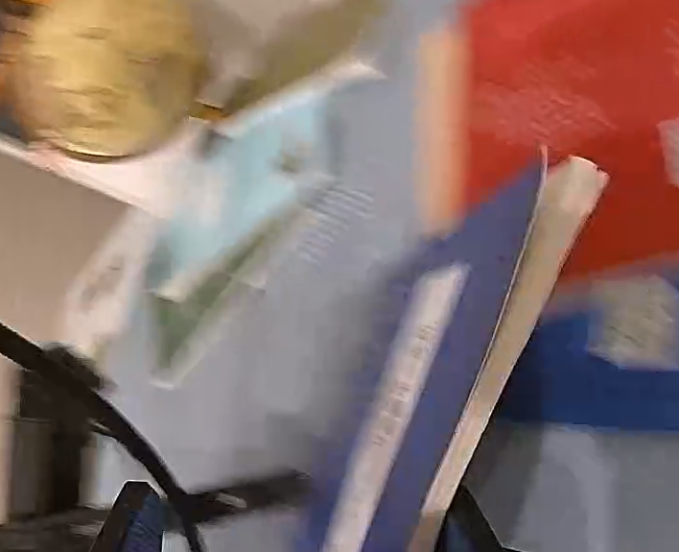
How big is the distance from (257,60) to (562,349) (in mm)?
598

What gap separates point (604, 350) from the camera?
0.21 m

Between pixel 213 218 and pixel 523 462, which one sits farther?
pixel 213 218

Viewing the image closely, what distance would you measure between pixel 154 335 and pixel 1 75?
1.466 feet

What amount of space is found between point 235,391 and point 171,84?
30.3 cm

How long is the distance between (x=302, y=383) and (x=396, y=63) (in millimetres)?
241

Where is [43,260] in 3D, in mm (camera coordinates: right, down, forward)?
(-1034, -74, 1901)

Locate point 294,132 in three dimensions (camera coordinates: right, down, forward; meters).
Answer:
(-0.035, -0.118, 0.479)

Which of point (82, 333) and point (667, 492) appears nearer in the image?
point (667, 492)

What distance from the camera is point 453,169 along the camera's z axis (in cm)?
32.4

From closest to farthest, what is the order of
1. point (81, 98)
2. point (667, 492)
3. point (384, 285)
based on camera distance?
1. point (667, 492)
2. point (384, 285)
3. point (81, 98)

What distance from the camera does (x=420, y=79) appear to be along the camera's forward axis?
0.39m

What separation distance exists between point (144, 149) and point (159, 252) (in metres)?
0.15

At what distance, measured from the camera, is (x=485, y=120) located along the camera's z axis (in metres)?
0.31

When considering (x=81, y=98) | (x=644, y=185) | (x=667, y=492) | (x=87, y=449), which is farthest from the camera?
(x=81, y=98)

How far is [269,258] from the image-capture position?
45.3cm

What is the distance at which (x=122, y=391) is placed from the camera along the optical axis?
620 millimetres

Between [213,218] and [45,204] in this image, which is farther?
[45,204]

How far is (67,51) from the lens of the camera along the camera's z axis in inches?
18.89

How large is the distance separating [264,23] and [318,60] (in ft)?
0.67

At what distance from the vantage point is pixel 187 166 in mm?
767

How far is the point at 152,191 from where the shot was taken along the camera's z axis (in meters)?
0.85

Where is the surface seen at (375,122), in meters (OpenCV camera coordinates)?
(0.027, -0.110, 0.414)
